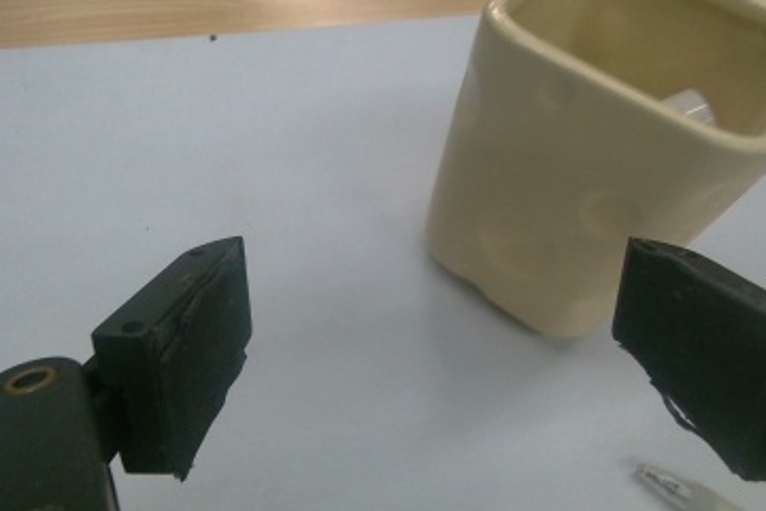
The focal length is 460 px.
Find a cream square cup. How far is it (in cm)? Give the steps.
Position in the image: (584, 167)
Opposite edges: (455, 107), (743, 192)
Size in the image = sqrt((743 - 455)^2 + (192 - 107)^2) = 300 px
Real size: about 8.0 cm
Distance from the camera = focal length * real size / size in the image = 460 * 8.0 / 300 = 12.3 cm
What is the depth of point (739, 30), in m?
0.145
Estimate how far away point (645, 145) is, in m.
0.110
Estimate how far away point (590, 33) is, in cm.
17.3
